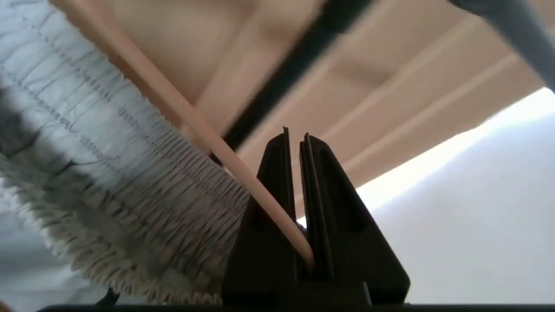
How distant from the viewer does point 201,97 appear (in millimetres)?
534

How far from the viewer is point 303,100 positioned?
0.683m

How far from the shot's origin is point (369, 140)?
845 millimetres

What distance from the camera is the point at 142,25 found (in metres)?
0.371

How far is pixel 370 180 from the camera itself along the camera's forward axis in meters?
1.085

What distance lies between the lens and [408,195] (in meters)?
0.972

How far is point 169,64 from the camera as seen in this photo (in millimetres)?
442

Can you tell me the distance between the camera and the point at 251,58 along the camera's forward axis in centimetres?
47.5
